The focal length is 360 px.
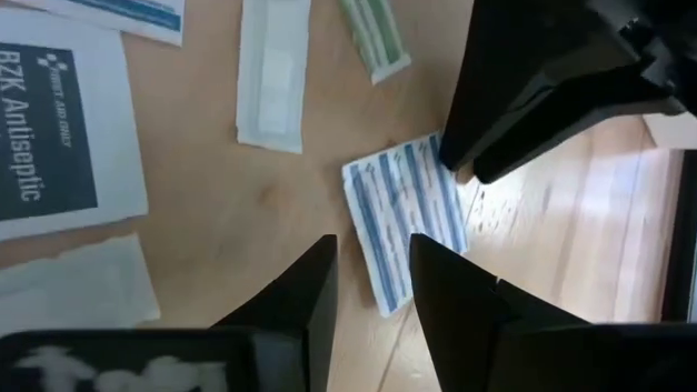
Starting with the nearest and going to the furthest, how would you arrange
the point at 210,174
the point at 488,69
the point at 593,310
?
the point at 210,174, the point at 488,69, the point at 593,310

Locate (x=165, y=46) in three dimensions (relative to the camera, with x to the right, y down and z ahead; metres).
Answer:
(-0.048, -0.039, 0.094)

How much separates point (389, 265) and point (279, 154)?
6.2 cm

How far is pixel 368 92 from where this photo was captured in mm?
136

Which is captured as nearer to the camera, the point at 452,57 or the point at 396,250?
the point at 396,250

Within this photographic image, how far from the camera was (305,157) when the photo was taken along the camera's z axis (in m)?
0.120

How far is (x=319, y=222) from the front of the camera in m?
0.123

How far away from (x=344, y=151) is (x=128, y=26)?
72 millimetres

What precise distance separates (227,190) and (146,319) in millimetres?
39

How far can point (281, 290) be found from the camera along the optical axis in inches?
2.77

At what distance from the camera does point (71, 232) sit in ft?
0.270

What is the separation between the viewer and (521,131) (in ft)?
0.514

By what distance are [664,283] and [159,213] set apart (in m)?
0.483

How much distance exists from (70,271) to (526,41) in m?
0.143

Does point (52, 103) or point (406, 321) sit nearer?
point (52, 103)

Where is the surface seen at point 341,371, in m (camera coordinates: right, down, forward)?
(-0.002, 0.063, 0.129)

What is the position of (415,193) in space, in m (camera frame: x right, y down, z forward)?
(0.028, -0.001, 0.151)

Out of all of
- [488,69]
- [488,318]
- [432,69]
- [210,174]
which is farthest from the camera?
[432,69]

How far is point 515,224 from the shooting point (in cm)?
19.9

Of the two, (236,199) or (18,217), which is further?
(236,199)

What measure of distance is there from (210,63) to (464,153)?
103 mm

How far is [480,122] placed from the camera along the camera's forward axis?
141 mm

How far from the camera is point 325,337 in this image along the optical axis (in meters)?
0.080
